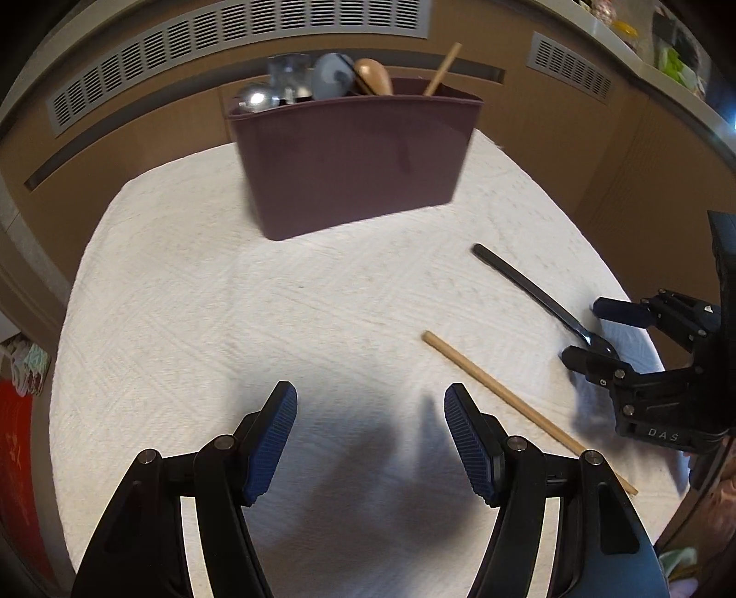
Input: What's the distance from my viewpoint to the wooden chopstick at pixel 520,405? Tell me briefly.
Output: Looks like 0.142 m.
Input: Of the maroon caddy at pixel 354,166 and the spot at pixel 532,456, is the latter farther from the camera? Return a boolean.
Output: false
Input: distance camera the wooden spoon at pixel 375,76
Tell me briefly.
Output: Depth: 0.174 m.
Input: distance from camera to the spot at pixel 448,98? Tell me briefly.
Output: The camera is 0.149 m from the spot at pixel 448,98.
Input: What is the direct line distance between the spot at pixel 532,456 and the wooden spoon at pixel 375,76? Tell me briefly.
Output: Roughly 0.263 m.
Input: depth check: the spot at pixel 258,299 vs the spot at pixel 355,489, which is farther
Tell me briefly.
Output: Looks like the spot at pixel 258,299.
